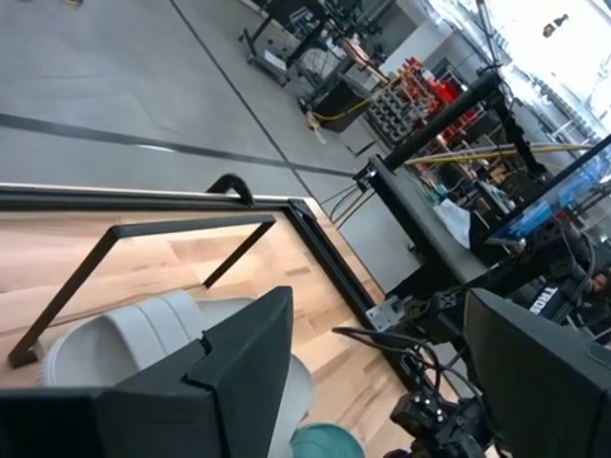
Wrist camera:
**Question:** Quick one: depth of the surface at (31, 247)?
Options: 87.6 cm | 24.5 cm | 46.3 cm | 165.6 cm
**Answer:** 46.3 cm

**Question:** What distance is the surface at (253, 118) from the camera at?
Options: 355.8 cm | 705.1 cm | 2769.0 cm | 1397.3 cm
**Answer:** 355.8 cm

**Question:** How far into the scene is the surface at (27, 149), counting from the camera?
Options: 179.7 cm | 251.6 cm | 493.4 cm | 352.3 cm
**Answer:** 179.7 cm

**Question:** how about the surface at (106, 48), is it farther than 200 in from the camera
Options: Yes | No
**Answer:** No

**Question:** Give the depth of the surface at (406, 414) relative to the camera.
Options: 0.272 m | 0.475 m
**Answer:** 0.475 m

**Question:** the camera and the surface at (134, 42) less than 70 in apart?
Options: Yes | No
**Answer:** No

